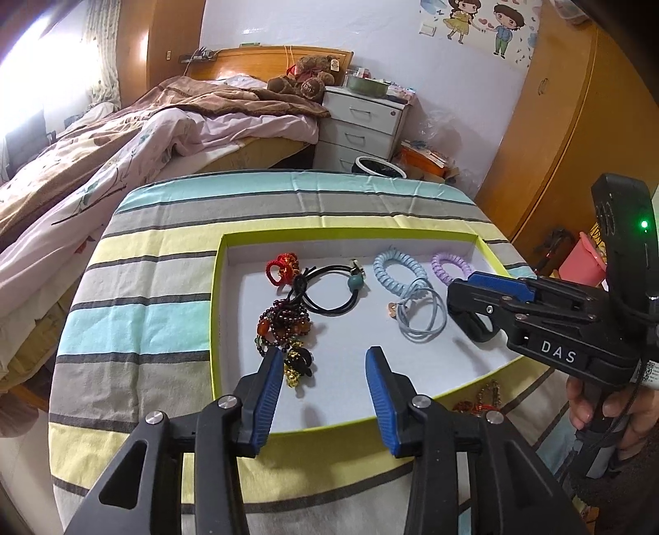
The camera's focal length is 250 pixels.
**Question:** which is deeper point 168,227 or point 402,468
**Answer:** point 168,227

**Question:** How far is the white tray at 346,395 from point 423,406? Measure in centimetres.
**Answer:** approximately 8.6 centimeters

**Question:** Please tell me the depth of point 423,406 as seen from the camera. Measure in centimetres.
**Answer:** approximately 7.4 centimeters

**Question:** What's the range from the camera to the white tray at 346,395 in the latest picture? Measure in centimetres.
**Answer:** approximately 15.3 centimeters

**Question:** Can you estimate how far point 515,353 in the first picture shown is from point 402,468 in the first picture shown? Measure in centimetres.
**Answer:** approximately 16.4 centimeters

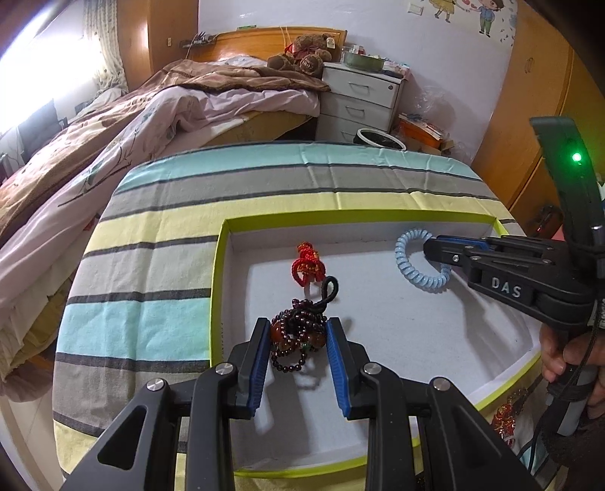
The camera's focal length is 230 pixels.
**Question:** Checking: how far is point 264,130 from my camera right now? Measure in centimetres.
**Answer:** approximately 81.7 centimeters

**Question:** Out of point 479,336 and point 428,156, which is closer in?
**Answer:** point 479,336

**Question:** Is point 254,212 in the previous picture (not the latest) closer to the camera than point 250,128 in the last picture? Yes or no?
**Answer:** yes

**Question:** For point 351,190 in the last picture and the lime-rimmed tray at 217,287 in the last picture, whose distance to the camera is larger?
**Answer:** point 351,190 in the last picture

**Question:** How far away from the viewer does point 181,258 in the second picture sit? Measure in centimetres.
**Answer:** approximately 16.6 centimeters

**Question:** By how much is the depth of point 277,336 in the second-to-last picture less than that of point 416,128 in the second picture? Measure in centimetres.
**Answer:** 90.3 centimeters

